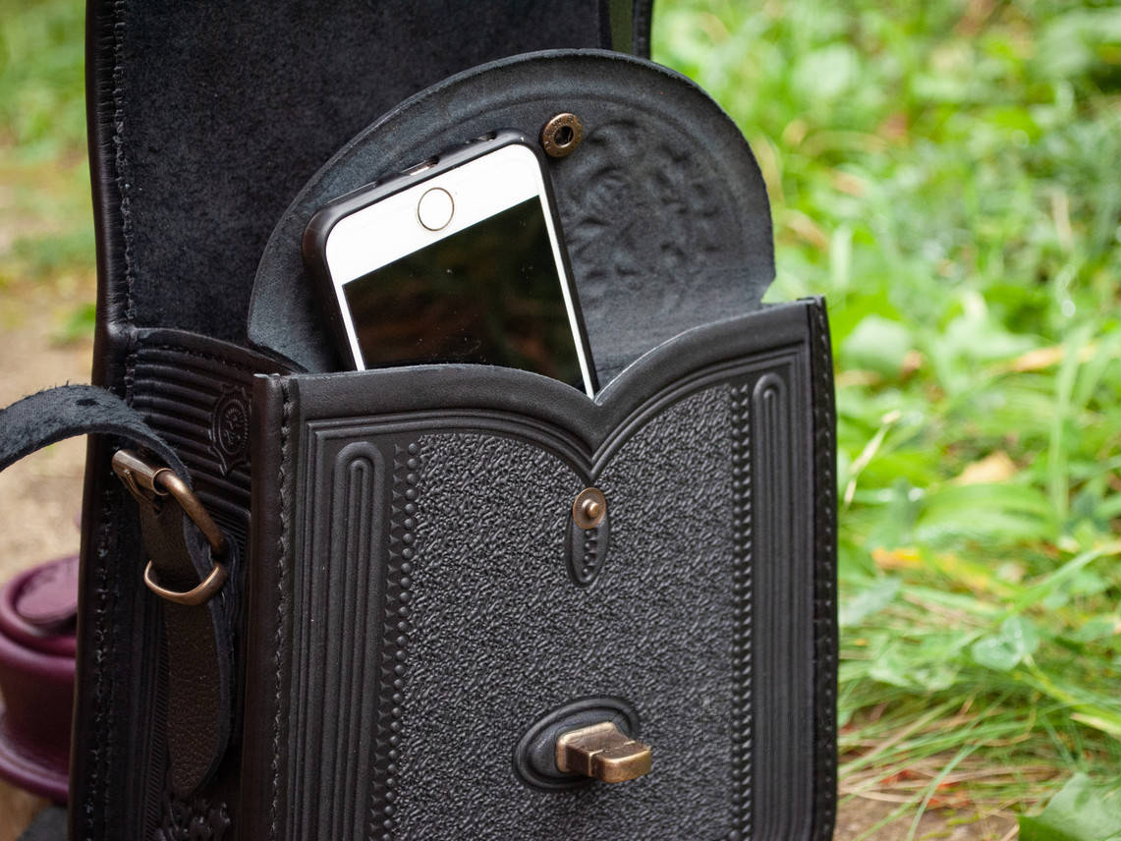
**Question:** Say the depth of the brass turn lock clasp @ 601,754. Answer in centimetres. No need to be exact.
**Answer:** About 43 cm from the camera.

**Question:** What's the camera depth reading for the leather flap @ 607,197 in centimetres? No need to be exact.
**Answer:** Somewhere near 46 cm.

**Question:** Where along the depth axis is the white smartphone @ 453,266, counting from the camera in centimetres? No need to be exact.
**Answer:** I'd estimate 43 cm.

**Question:** what is distance between the antique brass d-ring @ 196,591 and the brass turn lock clasp @ 601,754
Answer in centimetres. No need to be exact.
**Answer:** roughly 11 cm

**Question:** Which one's nearer, the spot at 599,343 or the spot at 380,410?
**Answer:** The spot at 380,410 is closest.

